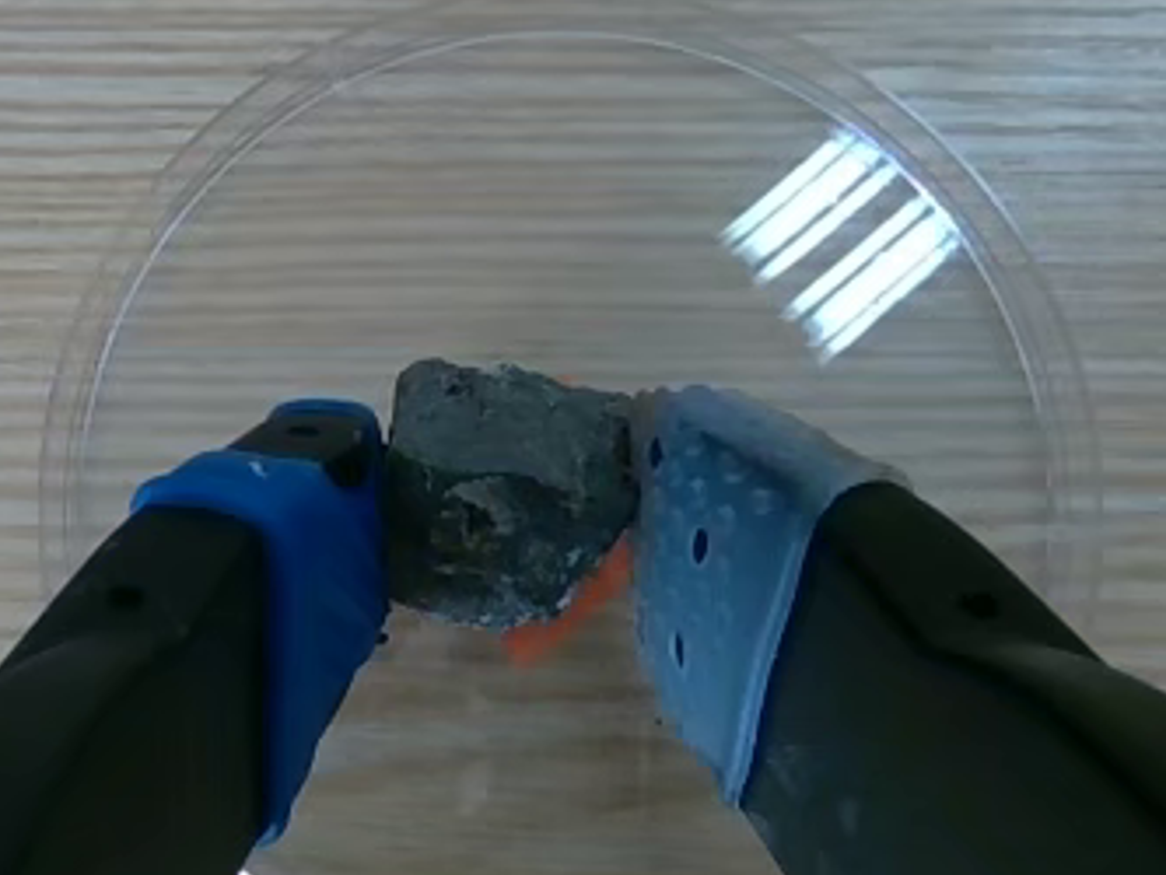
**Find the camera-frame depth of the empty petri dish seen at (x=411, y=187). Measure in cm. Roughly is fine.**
14 centimeters

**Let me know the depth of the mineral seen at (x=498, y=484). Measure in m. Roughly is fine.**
0.14 meters

